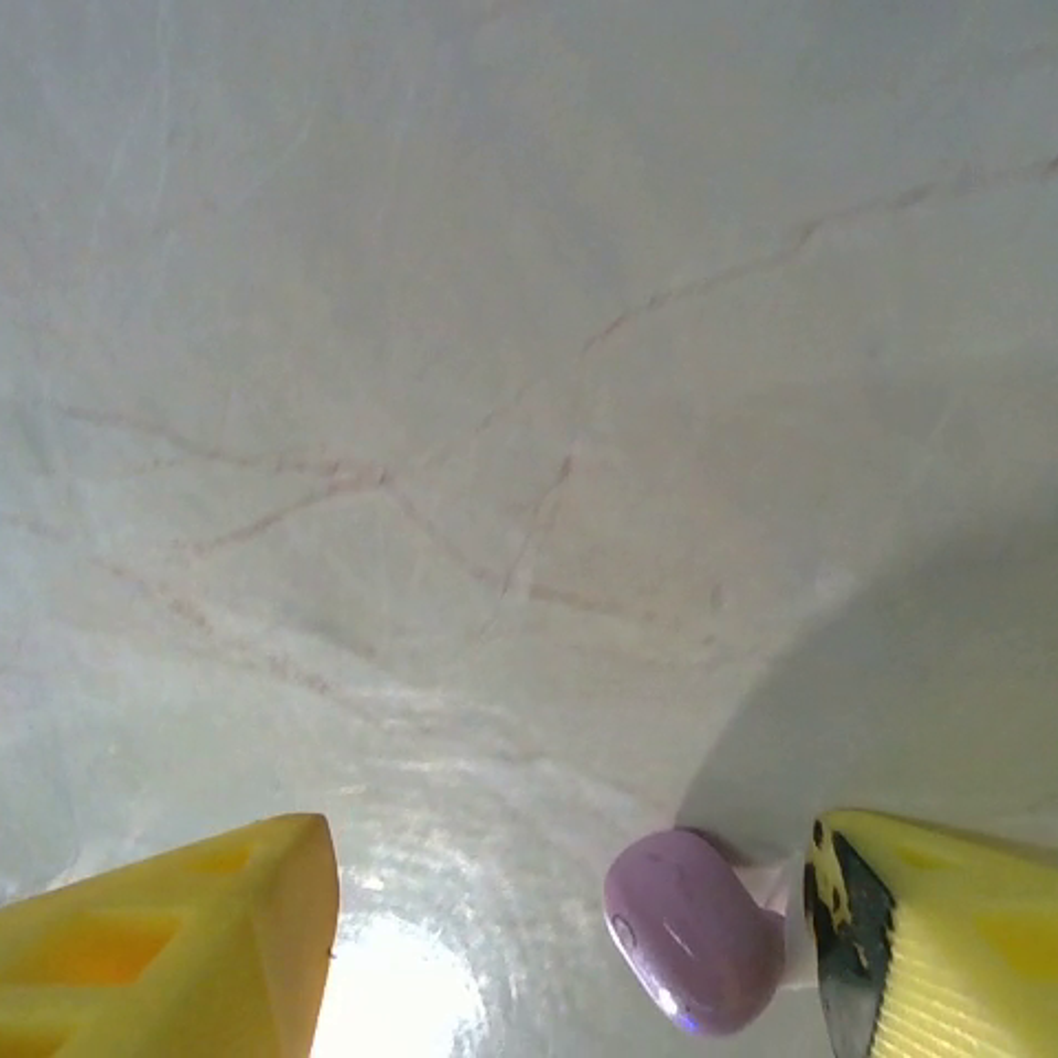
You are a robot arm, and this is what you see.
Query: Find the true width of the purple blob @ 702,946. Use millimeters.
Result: 15 mm
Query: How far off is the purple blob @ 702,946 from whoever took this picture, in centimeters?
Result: 9.0 cm
